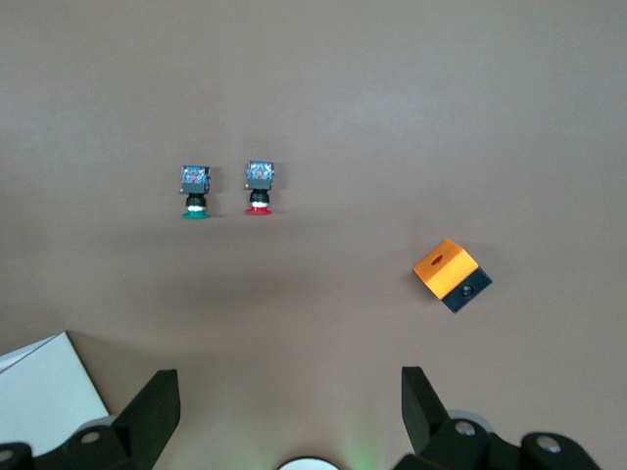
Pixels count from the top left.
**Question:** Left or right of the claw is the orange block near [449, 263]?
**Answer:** right

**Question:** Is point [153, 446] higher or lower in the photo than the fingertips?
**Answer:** lower

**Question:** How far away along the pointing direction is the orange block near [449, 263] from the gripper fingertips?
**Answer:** about 36.3 centimeters

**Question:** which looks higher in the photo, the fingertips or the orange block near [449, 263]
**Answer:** the orange block near [449, 263]

